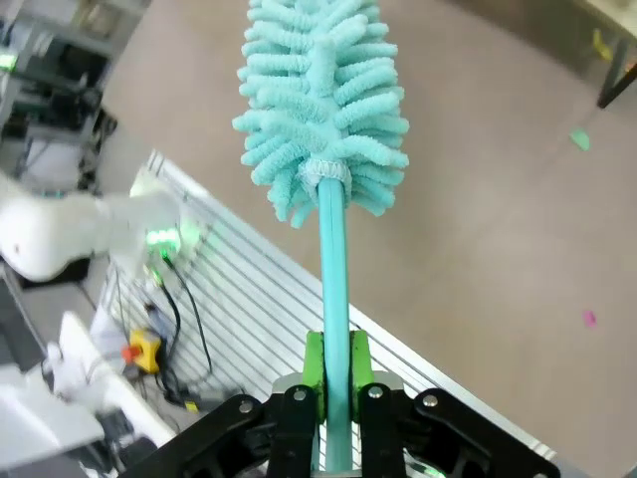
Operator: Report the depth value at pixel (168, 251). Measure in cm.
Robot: 70.0 centimetres
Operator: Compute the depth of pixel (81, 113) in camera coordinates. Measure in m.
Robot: 1.686 metres
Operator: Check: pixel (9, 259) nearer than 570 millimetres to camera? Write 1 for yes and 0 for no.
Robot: 1
